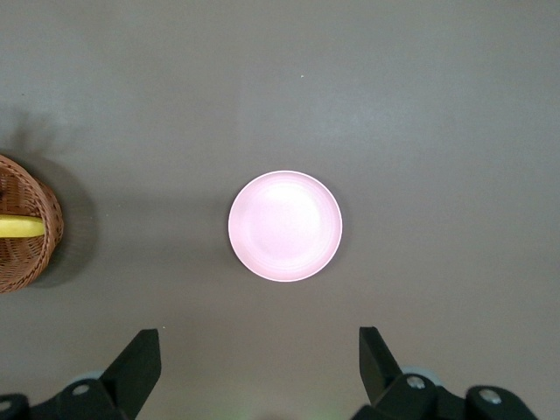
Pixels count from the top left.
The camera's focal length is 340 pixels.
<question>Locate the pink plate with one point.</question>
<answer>(284, 226)</answer>
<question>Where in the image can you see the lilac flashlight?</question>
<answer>This image doesn't seem to have a lilac flashlight in it.</answer>
